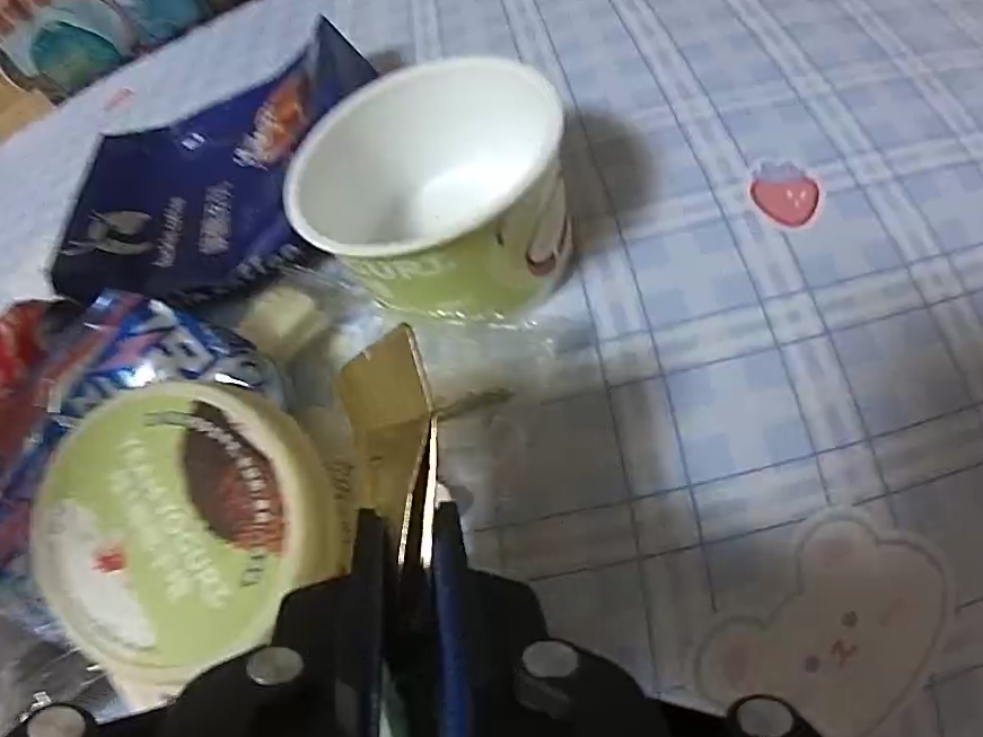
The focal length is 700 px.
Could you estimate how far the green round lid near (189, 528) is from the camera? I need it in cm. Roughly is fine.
Around 17 cm
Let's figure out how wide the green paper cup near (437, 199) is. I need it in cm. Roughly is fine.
Around 9 cm
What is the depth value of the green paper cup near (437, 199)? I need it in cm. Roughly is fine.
Around 24 cm
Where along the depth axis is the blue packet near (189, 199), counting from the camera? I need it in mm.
Around 301 mm
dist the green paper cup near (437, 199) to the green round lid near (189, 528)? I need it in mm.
Around 143 mm
